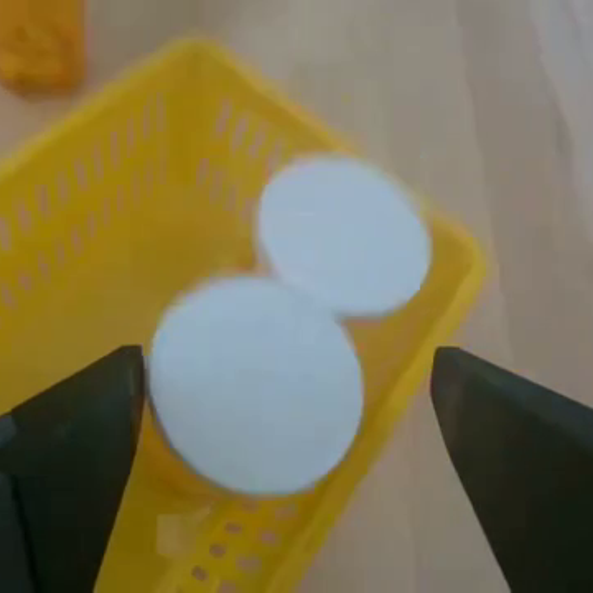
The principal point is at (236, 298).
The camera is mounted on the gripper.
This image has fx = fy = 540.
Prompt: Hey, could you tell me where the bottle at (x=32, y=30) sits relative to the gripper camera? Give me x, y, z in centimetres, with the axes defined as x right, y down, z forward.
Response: [-7.3, -9.5, 18.9]

